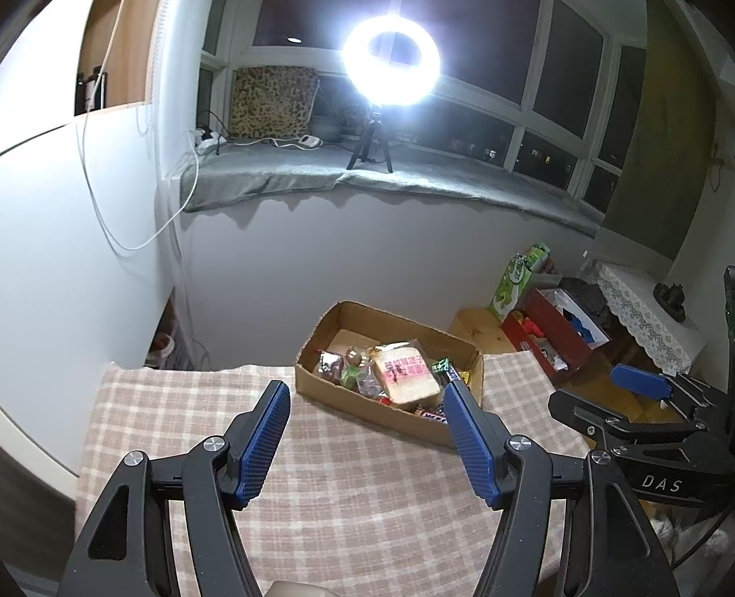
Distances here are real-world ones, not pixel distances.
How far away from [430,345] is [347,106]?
1127 millimetres

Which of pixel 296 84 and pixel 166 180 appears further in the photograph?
pixel 296 84

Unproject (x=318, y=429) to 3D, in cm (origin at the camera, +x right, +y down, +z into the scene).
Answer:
(-6.7, 17.6, 36.8)

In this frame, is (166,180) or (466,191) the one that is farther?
(466,191)

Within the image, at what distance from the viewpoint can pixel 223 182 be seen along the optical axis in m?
0.61

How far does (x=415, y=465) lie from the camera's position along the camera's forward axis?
34.4cm

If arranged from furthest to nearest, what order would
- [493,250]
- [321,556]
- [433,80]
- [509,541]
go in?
1. [493,250]
2. [433,80]
3. [321,556]
4. [509,541]

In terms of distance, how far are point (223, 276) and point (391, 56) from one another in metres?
1.17

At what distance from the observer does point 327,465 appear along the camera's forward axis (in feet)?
1.08

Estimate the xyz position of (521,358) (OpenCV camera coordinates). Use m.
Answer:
(0.316, 0.121, 0.539)

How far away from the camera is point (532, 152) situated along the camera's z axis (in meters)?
1.50

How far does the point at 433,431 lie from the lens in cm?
35.1

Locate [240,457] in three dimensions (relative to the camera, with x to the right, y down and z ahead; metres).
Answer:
(-0.037, 0.046, 0.072)

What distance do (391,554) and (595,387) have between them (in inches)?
40.49

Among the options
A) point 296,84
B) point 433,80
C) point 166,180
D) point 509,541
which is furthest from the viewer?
point 296,84

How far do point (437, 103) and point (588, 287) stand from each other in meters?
1.15

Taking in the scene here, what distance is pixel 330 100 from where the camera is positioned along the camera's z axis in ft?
3.53

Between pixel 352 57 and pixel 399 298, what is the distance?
74.5 cm

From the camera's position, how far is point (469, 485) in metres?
0.32

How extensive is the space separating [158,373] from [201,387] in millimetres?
83

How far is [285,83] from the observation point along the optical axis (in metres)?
0.99

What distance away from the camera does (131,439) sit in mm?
275

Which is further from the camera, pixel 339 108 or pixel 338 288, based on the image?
pixel 339 108
